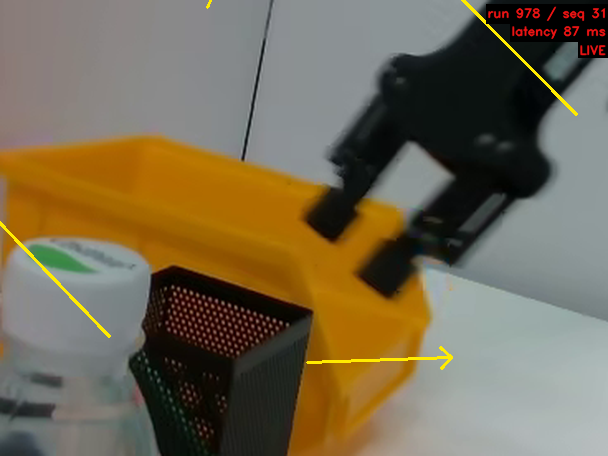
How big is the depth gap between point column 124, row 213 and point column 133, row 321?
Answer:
~27.7 cm.
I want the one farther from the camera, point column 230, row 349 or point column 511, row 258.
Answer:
Point column 511, row 258.
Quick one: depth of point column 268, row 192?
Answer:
~61.5 cm.
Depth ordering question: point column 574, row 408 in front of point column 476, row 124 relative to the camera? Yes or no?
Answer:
No.
